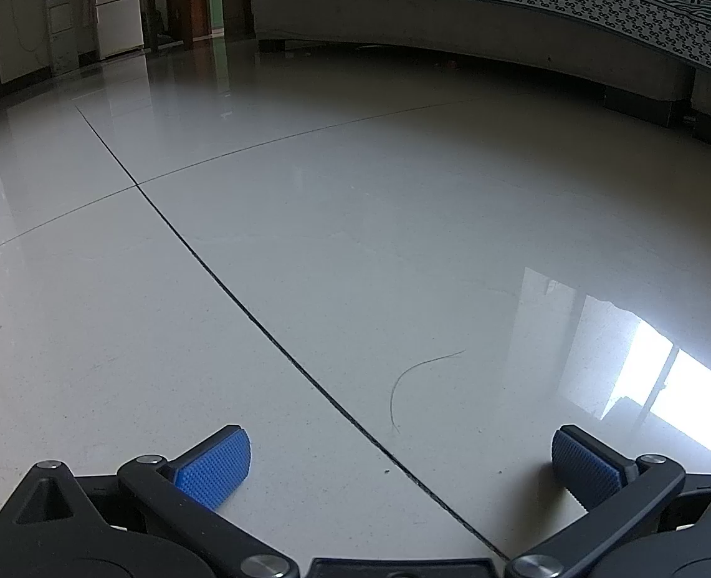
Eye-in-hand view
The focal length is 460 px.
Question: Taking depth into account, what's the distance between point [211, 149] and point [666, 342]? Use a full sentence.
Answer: distance from point [211, 149] to point [666, 342] is roughly 453 mm

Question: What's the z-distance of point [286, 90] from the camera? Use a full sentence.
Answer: Point [286, 90] appears at a camera distance of 722 mm.

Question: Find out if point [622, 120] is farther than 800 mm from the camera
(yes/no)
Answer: no

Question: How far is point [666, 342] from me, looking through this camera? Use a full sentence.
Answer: From the viewpoint of this photo, point [666, 342] is 194 mm away.

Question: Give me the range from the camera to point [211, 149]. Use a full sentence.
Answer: Relative to the camera, point [211, 149] sits at a depth of 473 mm.

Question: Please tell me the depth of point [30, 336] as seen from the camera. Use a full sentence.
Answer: The distance from the camera to point [30, 336] is 225 mm.

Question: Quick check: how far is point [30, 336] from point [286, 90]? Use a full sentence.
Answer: Between point [30, 336] and point [286, 90], the distance is 614 mm.

